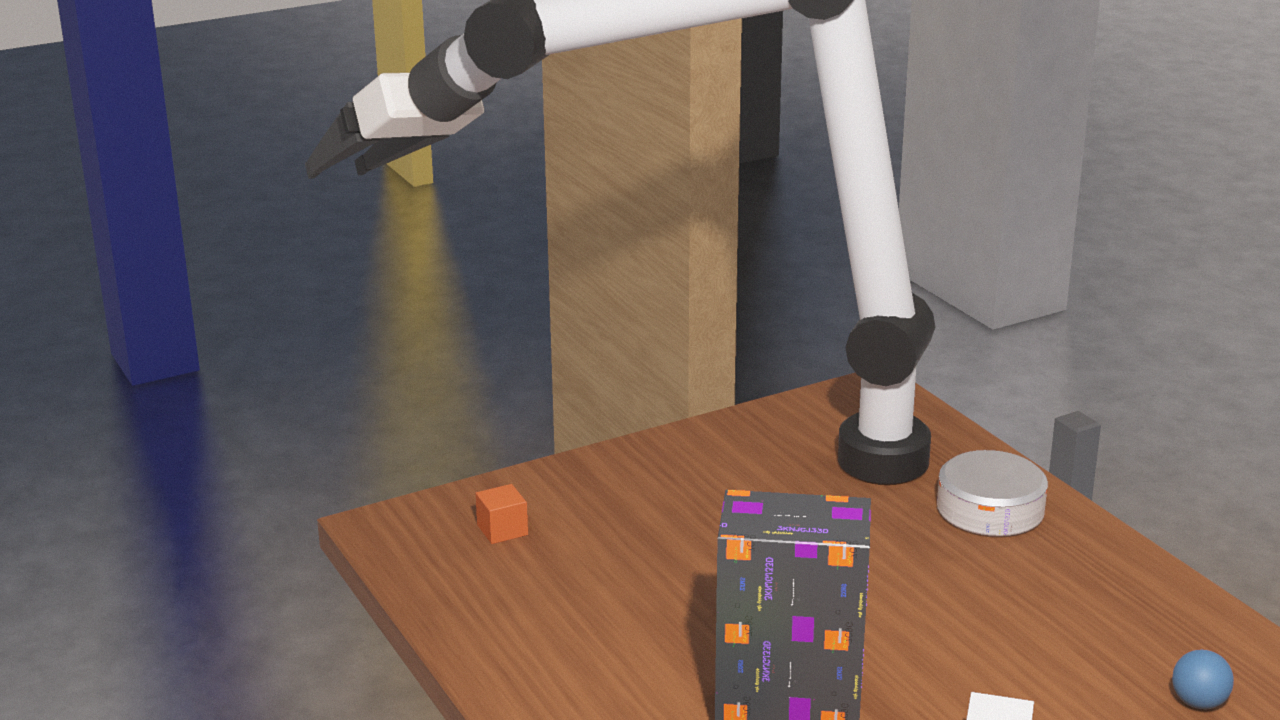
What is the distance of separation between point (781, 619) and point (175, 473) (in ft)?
6.992

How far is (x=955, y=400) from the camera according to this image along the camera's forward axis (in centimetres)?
331.9

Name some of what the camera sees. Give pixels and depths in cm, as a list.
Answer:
- ball [1202,679]: 122.0 cm
- can [992,493]: 142.8 cm

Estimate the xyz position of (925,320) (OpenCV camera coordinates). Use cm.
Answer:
(23.1, -3.2, 148.0)

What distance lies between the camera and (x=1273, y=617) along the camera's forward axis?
8.873 feet

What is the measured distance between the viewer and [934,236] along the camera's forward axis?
12.052ft

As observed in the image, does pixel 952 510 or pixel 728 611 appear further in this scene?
pixel 952 510

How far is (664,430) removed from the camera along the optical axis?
5.232ft

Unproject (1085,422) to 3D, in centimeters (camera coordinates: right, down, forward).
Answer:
(65.1, 9.1, 267.2)

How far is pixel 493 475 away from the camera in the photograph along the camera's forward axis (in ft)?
5.012

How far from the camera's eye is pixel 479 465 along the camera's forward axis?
10.239ft

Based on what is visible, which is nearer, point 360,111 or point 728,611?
point 728,611

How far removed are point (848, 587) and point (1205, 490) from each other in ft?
6.732

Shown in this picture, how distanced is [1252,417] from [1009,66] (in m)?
0.767

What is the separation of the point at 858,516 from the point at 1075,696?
227 millimetres

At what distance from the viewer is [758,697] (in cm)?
119.2

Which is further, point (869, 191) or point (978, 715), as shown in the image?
point (869, 191)

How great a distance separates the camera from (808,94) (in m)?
4.865
